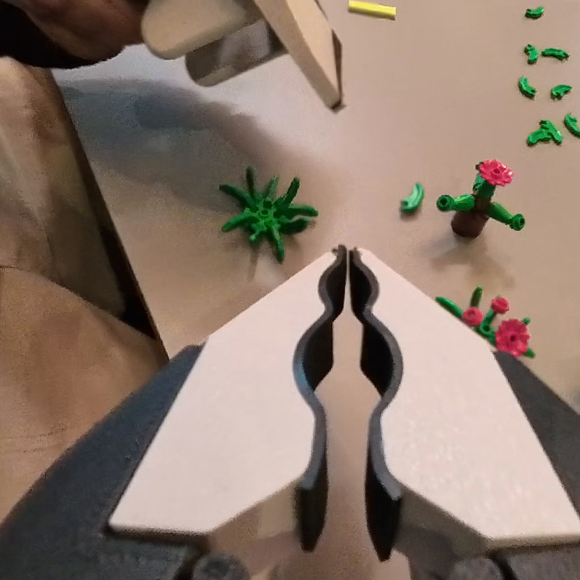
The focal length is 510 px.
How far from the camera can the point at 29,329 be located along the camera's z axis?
25.0 cm

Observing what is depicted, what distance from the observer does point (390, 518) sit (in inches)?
2.85

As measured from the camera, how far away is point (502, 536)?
60 mm

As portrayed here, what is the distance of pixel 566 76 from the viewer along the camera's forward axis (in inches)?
12.43

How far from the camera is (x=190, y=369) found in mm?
93

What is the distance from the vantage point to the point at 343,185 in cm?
25.0

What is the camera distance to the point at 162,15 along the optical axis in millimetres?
188

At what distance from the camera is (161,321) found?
0.20m

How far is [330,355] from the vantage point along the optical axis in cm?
11.0
